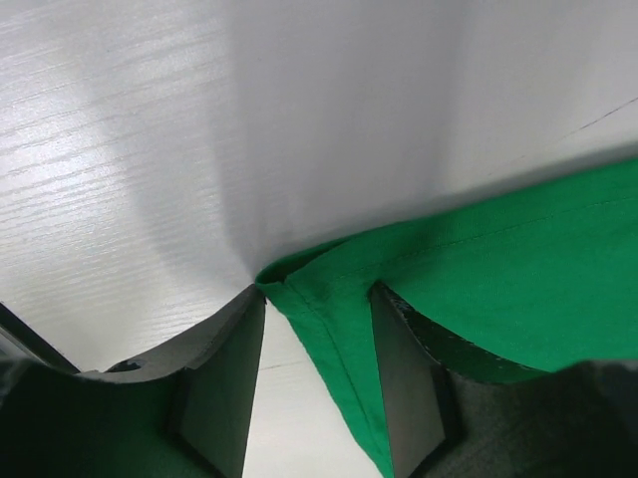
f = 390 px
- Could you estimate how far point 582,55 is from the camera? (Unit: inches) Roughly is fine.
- about 4 in
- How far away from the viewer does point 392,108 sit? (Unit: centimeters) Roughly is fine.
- about 10 cm
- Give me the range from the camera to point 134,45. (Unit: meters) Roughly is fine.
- about 0.09 m
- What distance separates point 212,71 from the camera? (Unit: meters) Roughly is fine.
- about 0.09 m
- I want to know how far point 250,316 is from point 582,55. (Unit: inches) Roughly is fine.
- about 4 in
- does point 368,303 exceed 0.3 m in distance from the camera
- no
